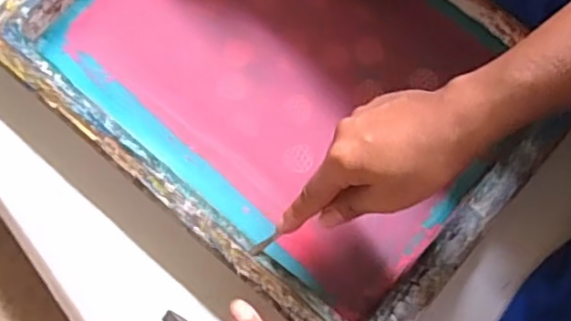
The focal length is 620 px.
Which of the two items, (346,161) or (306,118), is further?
(306,118)

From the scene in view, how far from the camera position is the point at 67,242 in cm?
55.9

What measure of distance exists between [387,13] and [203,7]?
179 mm

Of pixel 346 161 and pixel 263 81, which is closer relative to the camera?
pixel 346 161

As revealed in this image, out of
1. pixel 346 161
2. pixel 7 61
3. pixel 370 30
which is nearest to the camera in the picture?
pixel 346 161

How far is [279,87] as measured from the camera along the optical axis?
594 mm

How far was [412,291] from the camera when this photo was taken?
1.688 ft

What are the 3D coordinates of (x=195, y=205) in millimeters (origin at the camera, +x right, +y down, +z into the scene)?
(-76, 39, 528)

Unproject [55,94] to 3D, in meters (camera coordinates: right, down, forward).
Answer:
(-0.202, -0.058, 0.548)

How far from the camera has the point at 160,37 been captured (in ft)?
1.971

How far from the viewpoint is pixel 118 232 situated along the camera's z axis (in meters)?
0.559

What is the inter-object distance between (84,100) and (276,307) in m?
0.245

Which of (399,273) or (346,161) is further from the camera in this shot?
(399,273)

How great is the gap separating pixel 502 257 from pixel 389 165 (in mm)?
198

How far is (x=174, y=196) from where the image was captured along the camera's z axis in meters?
0.529

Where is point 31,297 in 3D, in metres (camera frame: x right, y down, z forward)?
(-0.252, 0.137, 0.613)

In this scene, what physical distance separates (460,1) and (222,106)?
0.243 m

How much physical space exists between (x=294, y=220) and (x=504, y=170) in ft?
0.616

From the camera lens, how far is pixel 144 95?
0.589m

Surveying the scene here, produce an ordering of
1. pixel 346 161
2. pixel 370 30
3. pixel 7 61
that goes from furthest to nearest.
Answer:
pixel 370 30 > pixel 7 61 > pixel 346 161

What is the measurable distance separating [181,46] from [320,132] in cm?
15.6

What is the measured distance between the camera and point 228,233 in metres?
0.523

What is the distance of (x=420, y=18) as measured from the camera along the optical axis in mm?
613
